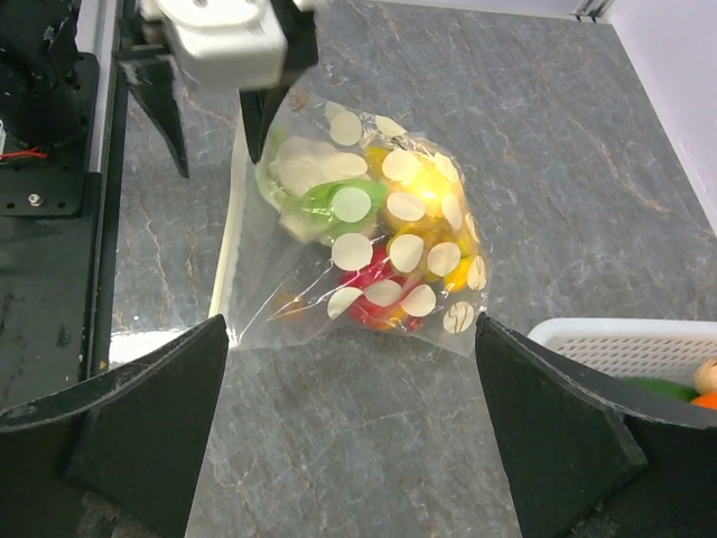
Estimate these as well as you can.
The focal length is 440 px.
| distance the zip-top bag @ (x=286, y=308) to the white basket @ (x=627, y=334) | 0.273 m |
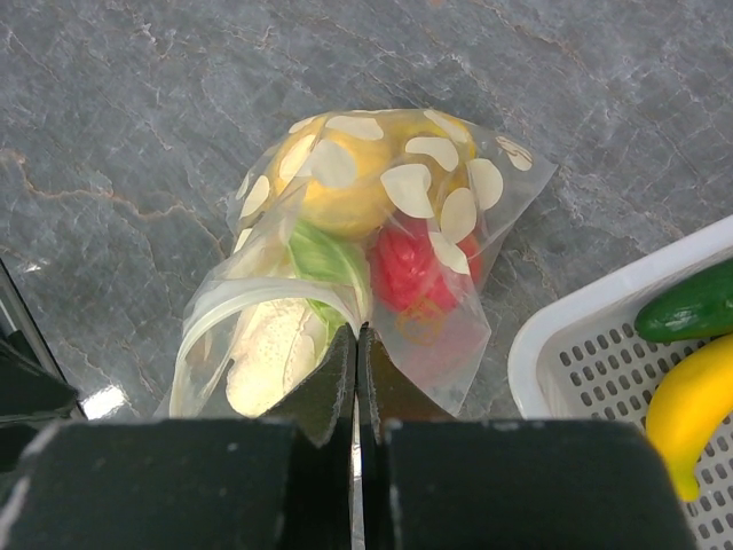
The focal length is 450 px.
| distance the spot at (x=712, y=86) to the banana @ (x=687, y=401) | 0.222 m |
